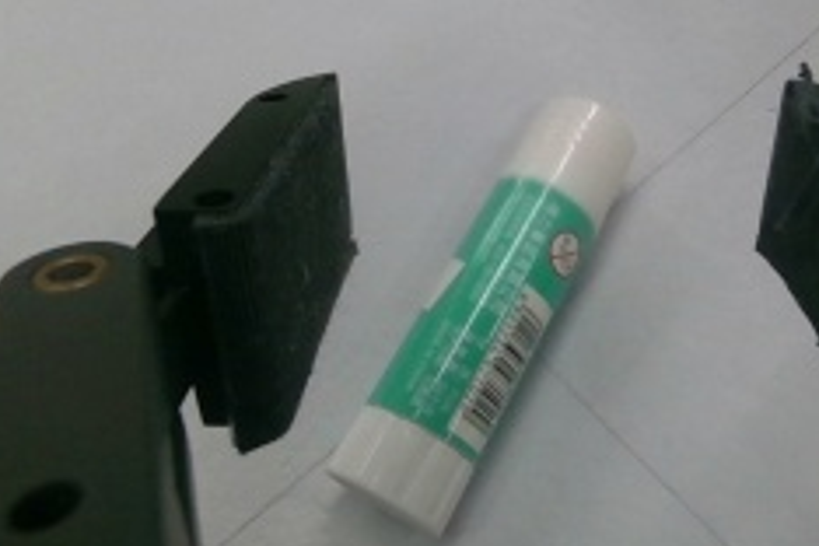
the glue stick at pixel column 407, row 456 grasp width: 2.3cm
